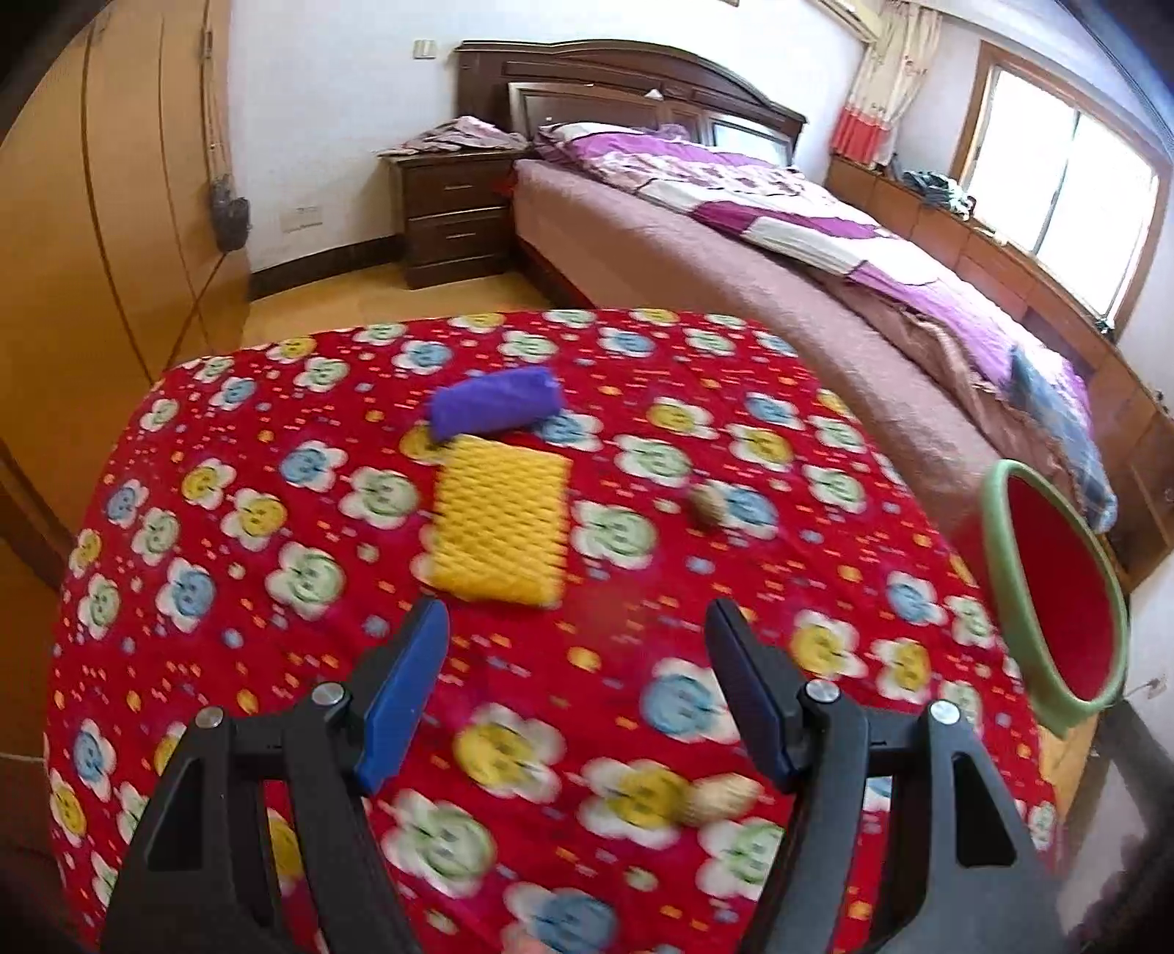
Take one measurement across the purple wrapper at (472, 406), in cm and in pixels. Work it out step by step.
Real size: about 7.5 cm
Edge pixels: (425, 415), (560, 391)
Apparent size = sqrt((560 - 425)^2 + (415 - 391)^2) = 137 px
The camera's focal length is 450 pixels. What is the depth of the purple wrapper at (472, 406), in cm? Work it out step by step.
Distance from the camera = focal length * real size / apparent size = 450 * 7.5 / 137 = 24.6 cm
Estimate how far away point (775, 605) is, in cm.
19.2
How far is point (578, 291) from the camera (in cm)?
125.5
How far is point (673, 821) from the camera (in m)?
0.127
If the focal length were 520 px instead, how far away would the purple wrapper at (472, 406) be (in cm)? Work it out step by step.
Distance from the camera = focal length * real size / apparent size = 520 * 7.5 / 137 = 28.5 cm
